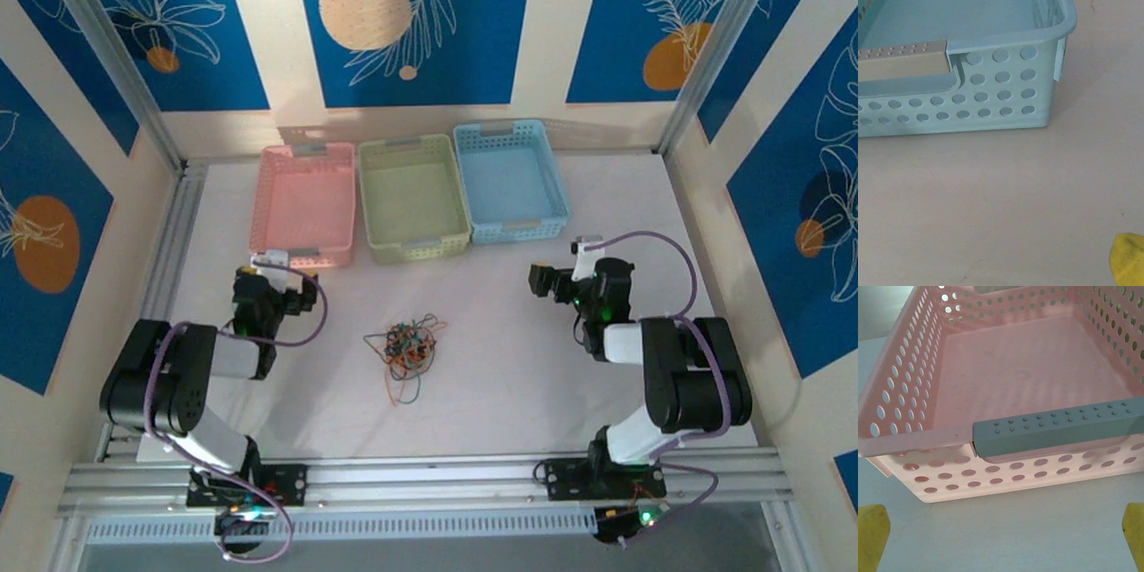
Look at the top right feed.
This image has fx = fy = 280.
The TCP must translate sideways to align with the blue basket seen at (1011, 96), by 25 mm right.
In the gripper's own frame, the blue basket seen at (1011, 96)'s up/down displacement from the approach line is 22 mm up.
For the fingertips to be even with the blue basket seen at (1011, 96), the arm must advance 96 mm.
